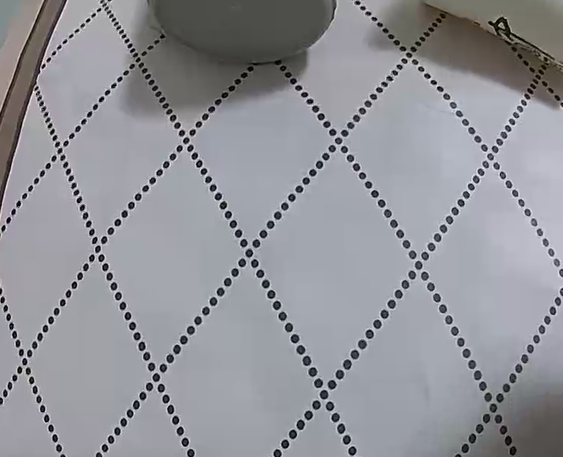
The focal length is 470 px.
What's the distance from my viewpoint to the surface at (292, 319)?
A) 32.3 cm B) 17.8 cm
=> B
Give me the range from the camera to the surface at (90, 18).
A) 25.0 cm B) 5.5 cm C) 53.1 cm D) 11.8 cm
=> A
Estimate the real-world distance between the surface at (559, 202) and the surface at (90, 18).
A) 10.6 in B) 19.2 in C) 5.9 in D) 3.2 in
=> A
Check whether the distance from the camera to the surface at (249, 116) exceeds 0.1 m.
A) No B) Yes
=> B
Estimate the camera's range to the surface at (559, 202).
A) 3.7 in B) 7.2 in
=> B
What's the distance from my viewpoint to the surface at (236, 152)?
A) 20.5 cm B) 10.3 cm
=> A
